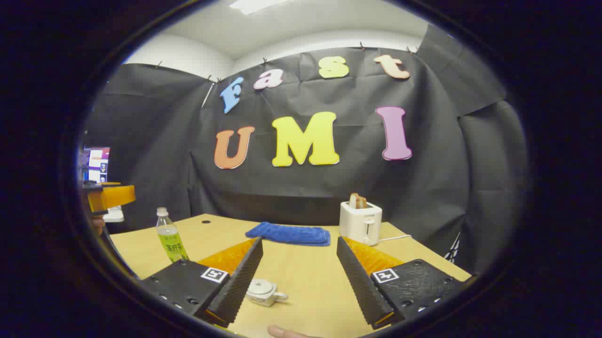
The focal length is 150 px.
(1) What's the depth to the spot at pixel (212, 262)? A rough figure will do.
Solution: around 8cm
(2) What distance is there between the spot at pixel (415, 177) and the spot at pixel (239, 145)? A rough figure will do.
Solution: around 100cm
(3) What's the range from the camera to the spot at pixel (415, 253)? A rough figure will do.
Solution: around 32cm
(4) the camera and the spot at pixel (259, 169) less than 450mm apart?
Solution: no
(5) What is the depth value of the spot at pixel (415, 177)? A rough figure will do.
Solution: around 57cm
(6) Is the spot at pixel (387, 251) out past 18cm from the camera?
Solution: yes
